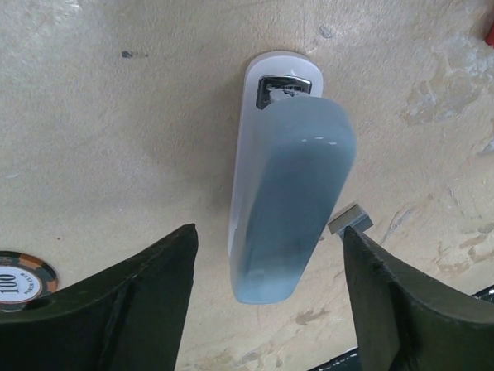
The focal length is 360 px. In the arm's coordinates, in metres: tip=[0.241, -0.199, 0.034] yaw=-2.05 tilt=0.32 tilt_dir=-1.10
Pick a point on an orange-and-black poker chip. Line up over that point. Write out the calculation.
Orange-and-black poker chip: pixel (4, 279)
Where the gripper would land: (270, 233)
Offset right in the image ≈ -0.123 m
Offset up in the image ≈ -0.032 m
Image right, in the arm's axes = (cos(yaw), sin(yaw)) = (cos(-2.05), sin(-2.05)) = (-0.461, -0.887)
Image up, in the arm's axes = (-sin(yaw), cos(yaw)) = (0.887, -0.461)
Move = offset right * image right + offset up * image up = -0.123 * (-0.461, -0.887) + (-0.032) * (0.887, -0.461) = (0.028, 0.124) m
Goal = tip + move = (0.241, -0.199) + (0.028, 0.124) = (0.269, -0.075) m
Distance to move = sqrt(0.028^2 + 0.124^2) = 0.127 m
Lined up to begin with (within 0.02 m)? 0.127 >= 0.02, so no
